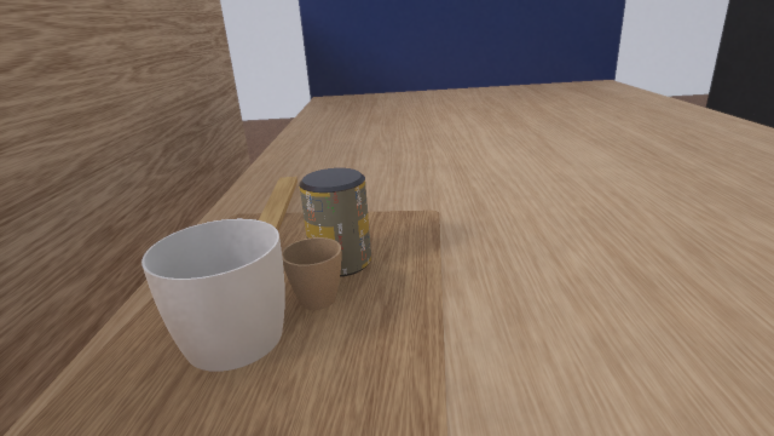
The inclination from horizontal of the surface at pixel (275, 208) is 1°.
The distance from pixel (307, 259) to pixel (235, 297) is 139 millimetres.
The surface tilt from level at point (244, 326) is 83°.
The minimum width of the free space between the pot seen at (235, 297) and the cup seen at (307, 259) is 7 millimetres.
